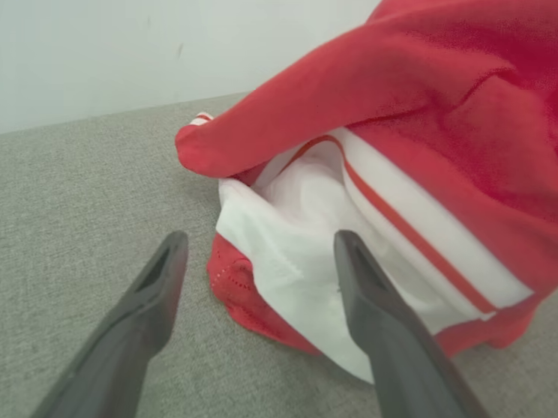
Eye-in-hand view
what is distance of the spot at pixel (40,89) to the camera
(1) 642 mm
(2) 401 mm
(3) 250 mm
(4) 156 mm
Answer: (2)
Distance, the spot at pixel (28,391) to the spot at pixel (259,219)?
(1) 177 mm
(2) 101 mm
Answer: (2)
Give the depth of the spot at pixel (259,219) relative to the camera.
(1) 139 mm
(2) 809 mm
(3) 449 mm
(4) 250 mm
Answer: (1)
Work out how far the spot at pixel (28,391) is from the camera's viewpoint.
(1) 65 mm
(2) 113 mm
(3) 38 mm
Answer: (2)
Give me the depth of the spot at pixel (244,116).
(1) 150 mm
(2) 245 mm
Answer: (1)
For this image, determine the depth of the spot at pixel (14,209).
(1) 314 mm
(2) 182 mm
Answer: (2)
